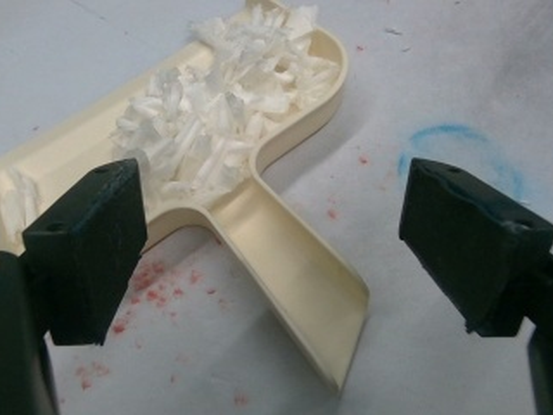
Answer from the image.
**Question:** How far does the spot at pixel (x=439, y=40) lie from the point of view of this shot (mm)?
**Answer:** Approximately 197 mm

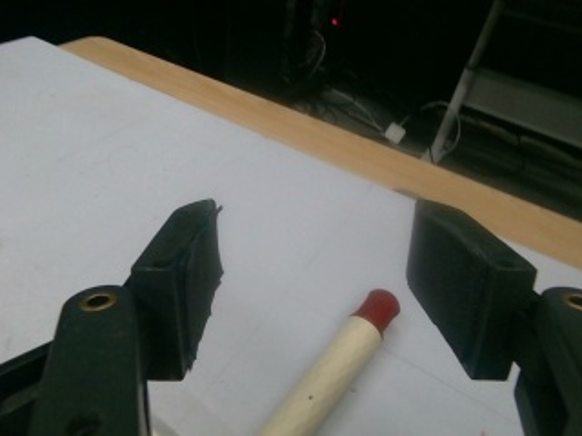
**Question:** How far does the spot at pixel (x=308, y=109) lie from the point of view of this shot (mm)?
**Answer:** Approximately 1856 mm

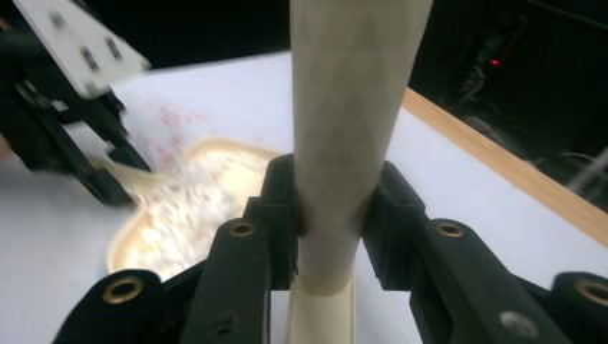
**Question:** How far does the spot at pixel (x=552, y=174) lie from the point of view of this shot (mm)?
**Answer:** Approximately 1458 mm

